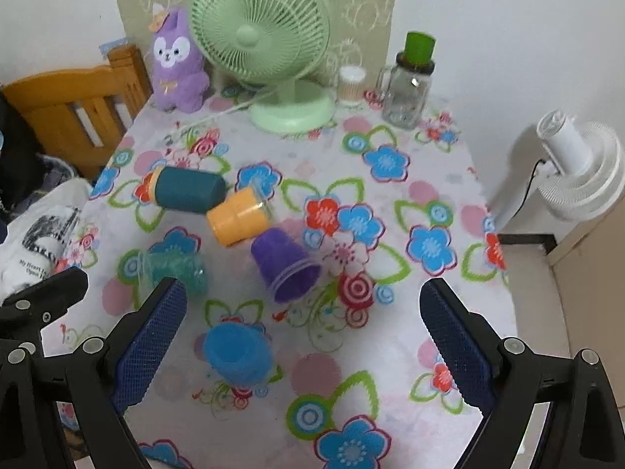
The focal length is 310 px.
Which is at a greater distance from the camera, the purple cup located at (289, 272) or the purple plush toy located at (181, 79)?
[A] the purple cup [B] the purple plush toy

B

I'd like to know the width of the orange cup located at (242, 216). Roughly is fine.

3 inches.

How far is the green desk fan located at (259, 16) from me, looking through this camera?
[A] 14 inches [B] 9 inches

A

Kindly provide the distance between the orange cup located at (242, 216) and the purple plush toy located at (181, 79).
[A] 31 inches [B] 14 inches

B

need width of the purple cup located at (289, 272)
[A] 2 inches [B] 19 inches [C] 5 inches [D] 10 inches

A

